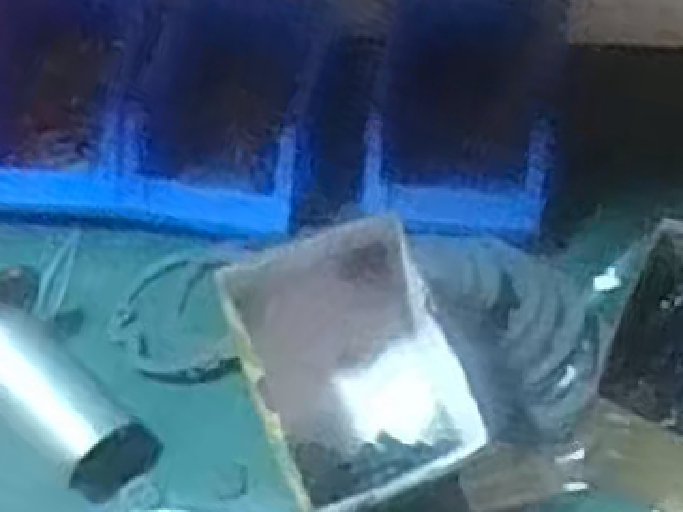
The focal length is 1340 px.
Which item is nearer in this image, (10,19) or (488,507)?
(488,507)

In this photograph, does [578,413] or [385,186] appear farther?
[385,186]

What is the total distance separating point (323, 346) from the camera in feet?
2.61

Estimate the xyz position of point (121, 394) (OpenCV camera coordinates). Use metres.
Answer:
(-0.132, 0.084, 0.823)

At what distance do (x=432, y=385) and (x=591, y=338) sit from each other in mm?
101

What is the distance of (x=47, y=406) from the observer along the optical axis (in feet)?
2.62

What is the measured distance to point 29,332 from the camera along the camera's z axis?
81.7cm

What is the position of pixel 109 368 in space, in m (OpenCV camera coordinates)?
(-0.141, 0.069, 0.832)

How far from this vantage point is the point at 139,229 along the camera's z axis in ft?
2.97

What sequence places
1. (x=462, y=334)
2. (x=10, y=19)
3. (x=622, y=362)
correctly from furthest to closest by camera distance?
(x=10, y=19) → (x=462, y=334) → (x=622, y=362)

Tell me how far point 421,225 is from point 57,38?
10.69 inches

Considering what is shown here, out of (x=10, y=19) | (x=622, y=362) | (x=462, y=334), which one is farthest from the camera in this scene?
(x=10, y=19)

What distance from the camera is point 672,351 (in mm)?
732

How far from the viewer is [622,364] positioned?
72.5cm

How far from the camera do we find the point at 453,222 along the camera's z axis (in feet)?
2.77

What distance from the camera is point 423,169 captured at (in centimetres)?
85.6

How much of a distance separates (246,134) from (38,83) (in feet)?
0.47

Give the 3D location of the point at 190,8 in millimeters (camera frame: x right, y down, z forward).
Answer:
(-98, -162, 888)

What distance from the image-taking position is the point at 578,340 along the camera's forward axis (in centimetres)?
80.2

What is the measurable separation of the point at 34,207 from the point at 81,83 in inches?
3.46

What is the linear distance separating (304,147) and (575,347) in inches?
8.55

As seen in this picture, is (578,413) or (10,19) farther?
(10,19)

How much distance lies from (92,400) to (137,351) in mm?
52
